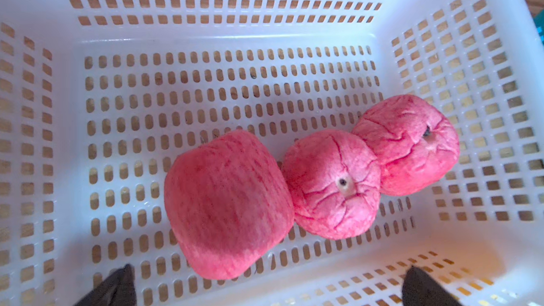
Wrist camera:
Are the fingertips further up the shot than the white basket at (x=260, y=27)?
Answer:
no
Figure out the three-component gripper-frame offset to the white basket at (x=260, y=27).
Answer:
left by 0.7 centimeters, then up by 5.6 centimeters, then forward by 18.5 centimeters
